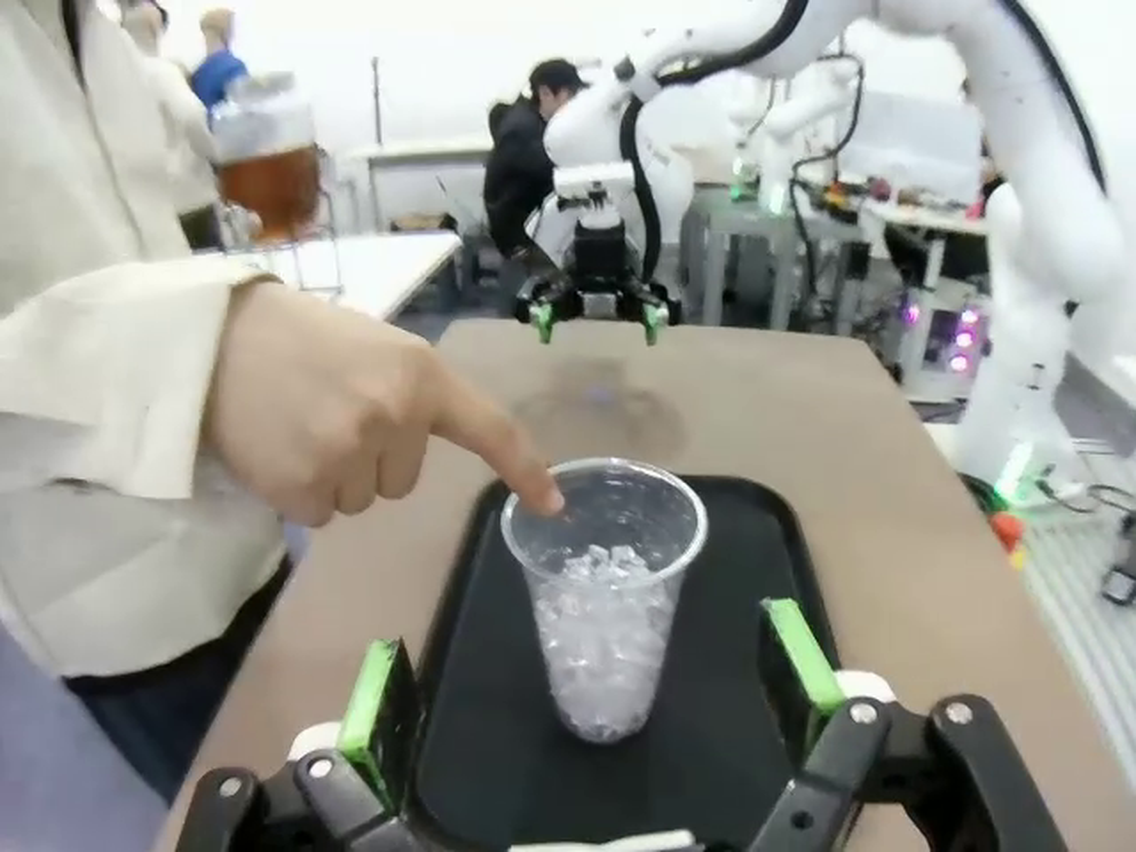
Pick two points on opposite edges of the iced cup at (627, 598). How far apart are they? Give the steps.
True span ≈ 13.0 cm
Edge pixels: (585, 459), (656, 690)
Apparent span = √((656 − 585)² + (690 − 459)²) = 242 px
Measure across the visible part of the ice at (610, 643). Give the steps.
True span ≈ 6.4 cm
Edge pixels: (539, 628), (664, 655)
Apparent span = √((664 − 539)² + (655 − 628)²) = 128 px
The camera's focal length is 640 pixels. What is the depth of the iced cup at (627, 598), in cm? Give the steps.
Distance = focal length × true span / apparent span = 640 × 13.0 / 242 = 34.4 cm
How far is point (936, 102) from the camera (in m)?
1.87
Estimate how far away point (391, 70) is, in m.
3.32
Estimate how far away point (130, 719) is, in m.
0.43
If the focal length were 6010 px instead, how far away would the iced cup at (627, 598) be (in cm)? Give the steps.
Distance = focal length × true span / apparent span = 6010 × 13.0 / 242 = 322.9 cm
